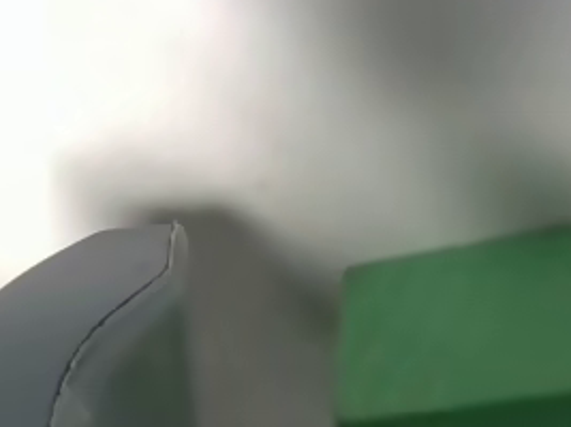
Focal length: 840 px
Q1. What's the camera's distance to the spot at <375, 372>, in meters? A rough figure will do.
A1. Close to 0.12 m.

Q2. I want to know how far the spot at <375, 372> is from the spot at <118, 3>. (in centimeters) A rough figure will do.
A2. About 7 cm apart.

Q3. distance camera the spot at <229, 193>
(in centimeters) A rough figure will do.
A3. 15 cm from the camera.

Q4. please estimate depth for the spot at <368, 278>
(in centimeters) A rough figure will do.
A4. 15 cm or so.

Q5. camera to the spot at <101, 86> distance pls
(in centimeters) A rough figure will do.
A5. It's about 14 cm away.

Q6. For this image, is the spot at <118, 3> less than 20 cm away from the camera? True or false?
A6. true

